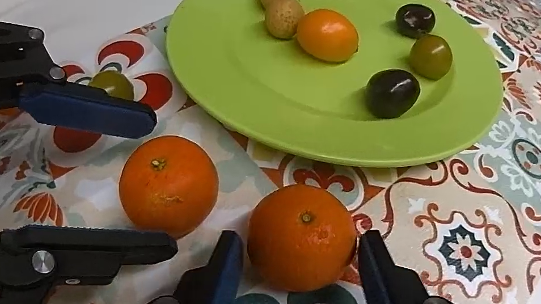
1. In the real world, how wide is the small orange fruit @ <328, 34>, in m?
0.038
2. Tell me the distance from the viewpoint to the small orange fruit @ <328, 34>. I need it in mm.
196
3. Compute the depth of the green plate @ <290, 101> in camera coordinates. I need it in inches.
7.3
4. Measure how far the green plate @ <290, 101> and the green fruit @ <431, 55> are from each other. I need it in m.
0.094
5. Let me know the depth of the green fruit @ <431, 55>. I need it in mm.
201
